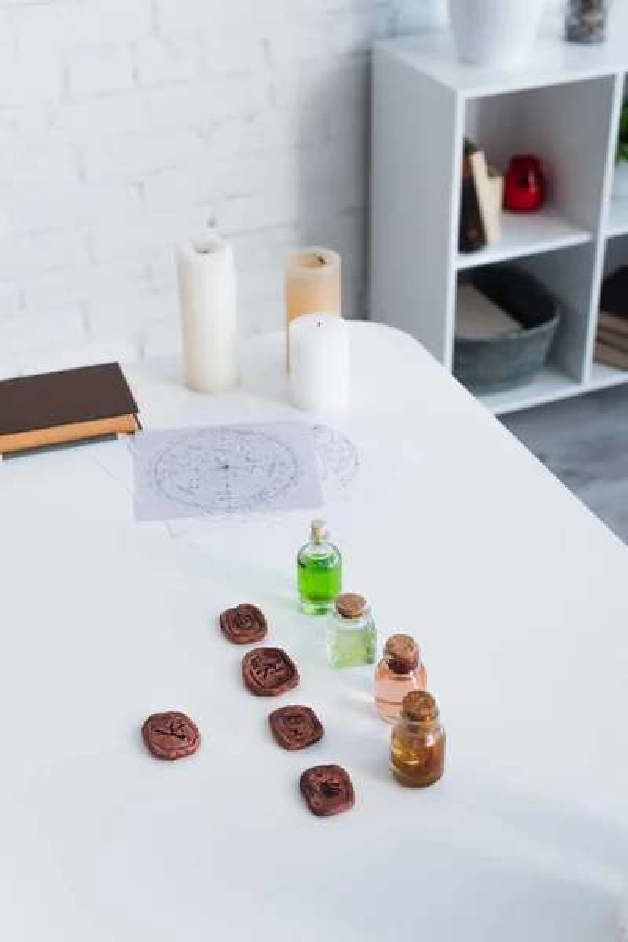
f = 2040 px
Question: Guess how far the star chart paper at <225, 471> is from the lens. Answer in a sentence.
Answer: By my estimate, the star chart paper at <225, 471> is 2.46 m from the camera.

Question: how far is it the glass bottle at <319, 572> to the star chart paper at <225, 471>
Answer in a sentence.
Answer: The distance separating the glass bottle at <319, 572> and the star chart paper at <225, 471> is roughly 0.27 m.

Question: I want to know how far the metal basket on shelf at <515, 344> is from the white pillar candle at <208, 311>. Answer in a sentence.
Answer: The vector from the metal basket on shelf at <515, 344> to the white pillar candle at <208, 311> has a length of 1.01 m.

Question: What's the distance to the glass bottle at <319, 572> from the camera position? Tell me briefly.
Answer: The depth of the glass bottle at <319, 572> is 2.23 m.

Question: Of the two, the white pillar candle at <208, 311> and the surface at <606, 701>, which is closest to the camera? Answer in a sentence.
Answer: Of the white pillar candle at <208, 311> and the surface at <606, 701>, the shallower in depth is the surface at <606, 701>.

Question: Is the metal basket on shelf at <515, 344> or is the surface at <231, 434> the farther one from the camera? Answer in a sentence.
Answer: Of the metal basket on shelf at <515, 344> and the surface at <231, 434>, the one sitting further away is the metal basket on shelf at <515, 344>.

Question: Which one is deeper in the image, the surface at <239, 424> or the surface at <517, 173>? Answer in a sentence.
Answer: Given the surface at <517, 173> and the surface at <239, 424>, the farther one from the lens is the surface at <517, 173>.

